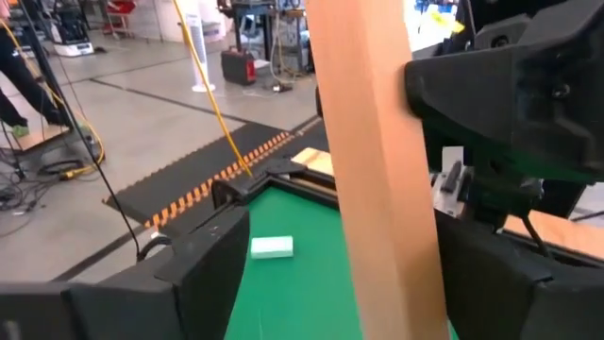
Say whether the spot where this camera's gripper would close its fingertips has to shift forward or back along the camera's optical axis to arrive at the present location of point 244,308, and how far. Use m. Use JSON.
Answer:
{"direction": "forward", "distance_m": 0.269}

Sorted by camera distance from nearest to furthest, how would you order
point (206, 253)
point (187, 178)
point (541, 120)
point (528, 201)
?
1. point (206, 253)
2. point (541, 120)
3. point (528, 201)
4. point (187, 178)

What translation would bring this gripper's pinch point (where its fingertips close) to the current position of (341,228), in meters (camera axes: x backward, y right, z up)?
(-0.391, 0.050, -0.070)

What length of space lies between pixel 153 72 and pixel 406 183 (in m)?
5.017

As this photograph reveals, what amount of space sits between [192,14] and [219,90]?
0.893 metres

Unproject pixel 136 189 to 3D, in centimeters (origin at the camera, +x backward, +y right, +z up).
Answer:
(-205.7, -113.7, -10.9)

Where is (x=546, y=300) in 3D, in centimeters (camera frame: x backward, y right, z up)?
(-5.7, 4.5, -2.4)

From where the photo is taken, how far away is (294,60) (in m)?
4.328

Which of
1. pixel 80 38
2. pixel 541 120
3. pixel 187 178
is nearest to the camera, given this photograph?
pixel 541 120

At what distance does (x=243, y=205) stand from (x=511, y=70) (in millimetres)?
488

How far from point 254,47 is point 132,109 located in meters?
1.929

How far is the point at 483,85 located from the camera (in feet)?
0.292

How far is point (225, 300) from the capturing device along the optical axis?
0.084 metres

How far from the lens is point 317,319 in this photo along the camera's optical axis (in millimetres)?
365

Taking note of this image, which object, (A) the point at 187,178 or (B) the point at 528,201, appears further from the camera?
(A) the point at 187,178

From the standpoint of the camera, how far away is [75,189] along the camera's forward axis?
2.102m

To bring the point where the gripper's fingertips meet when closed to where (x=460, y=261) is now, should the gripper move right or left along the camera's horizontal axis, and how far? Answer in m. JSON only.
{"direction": "right", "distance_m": 0.032}

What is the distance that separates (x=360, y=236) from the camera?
0.095m

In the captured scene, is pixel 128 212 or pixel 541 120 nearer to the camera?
pixel 541 120

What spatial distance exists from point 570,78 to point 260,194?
0.507m

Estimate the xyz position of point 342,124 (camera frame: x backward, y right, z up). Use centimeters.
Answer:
(-9.1, 1.1, 1.5)

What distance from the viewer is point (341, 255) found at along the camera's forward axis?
0.451 m

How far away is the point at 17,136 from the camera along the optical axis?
7.964 feet

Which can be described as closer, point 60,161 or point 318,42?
point 318,42

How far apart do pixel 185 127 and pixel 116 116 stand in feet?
2.731

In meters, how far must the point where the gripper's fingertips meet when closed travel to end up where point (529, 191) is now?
0.390

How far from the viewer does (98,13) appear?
497.2 centimetres
